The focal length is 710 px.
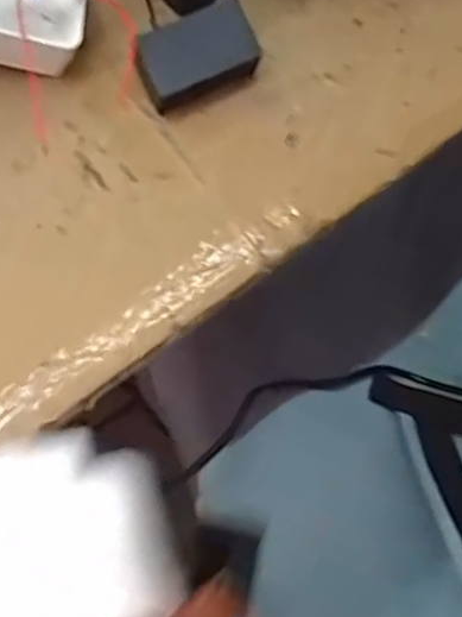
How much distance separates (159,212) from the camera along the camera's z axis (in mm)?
304

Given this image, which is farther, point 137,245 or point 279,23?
point 279,23

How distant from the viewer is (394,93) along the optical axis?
0.327 metres

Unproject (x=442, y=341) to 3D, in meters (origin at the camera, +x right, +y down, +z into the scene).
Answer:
(0.146, 0.024, 0.517)

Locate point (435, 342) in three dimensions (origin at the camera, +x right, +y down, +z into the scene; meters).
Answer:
(0.142, 0.025, 0.519)

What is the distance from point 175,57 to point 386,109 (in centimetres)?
9.4

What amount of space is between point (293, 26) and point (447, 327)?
26.1 cm

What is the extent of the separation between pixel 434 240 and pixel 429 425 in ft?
0.714

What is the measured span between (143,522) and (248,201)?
21.0 cm

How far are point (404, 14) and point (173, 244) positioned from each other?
152 millimetres

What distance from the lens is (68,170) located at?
30.6cm

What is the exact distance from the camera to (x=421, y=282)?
0.698 meters

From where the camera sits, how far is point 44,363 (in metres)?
0.281

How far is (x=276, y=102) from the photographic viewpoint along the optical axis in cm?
32.3

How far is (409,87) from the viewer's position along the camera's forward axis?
12.96 inches

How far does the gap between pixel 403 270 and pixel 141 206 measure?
43.8cm

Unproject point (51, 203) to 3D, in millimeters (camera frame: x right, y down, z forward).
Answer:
(-77, -45, 302)

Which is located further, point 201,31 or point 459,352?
point 459,352

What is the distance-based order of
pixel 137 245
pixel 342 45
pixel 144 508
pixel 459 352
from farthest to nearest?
pixel 459 352, pixel 342 45, pixel 137 245, pixel 144 508

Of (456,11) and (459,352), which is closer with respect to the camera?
(456,11)

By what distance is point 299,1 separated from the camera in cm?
33.9

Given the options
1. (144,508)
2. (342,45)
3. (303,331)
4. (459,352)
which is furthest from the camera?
(303,331)

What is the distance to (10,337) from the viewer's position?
0.285 m
